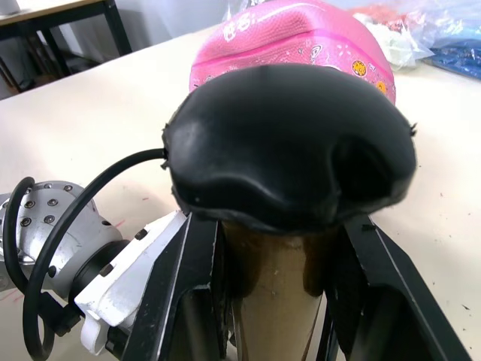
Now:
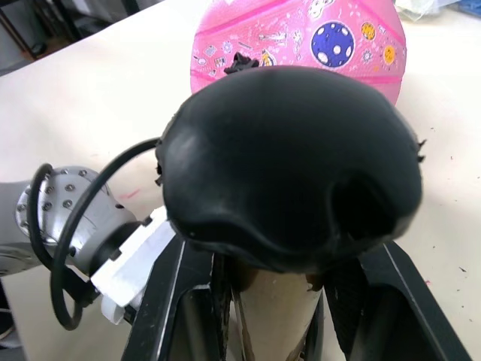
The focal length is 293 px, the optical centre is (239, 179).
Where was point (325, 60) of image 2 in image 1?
hidden
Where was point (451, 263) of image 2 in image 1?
[453, 300]
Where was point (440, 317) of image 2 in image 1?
on the gripper
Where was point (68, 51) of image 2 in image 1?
[59, 84]
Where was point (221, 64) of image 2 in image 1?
hidden
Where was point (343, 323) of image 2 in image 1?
on the gripper
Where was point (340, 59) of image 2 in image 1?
hidden
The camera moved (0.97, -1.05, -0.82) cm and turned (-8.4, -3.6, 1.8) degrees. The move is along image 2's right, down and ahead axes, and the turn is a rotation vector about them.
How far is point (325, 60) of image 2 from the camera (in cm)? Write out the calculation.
Same point in image 1: hidden, so can't triangulate
Depth by eye ≈ 16.9 cm
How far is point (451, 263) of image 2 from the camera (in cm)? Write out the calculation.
Same point in image 1: (453, 300)
Lens distortion: too large to triangulate
Depth by eye ≈ 19.7 cm
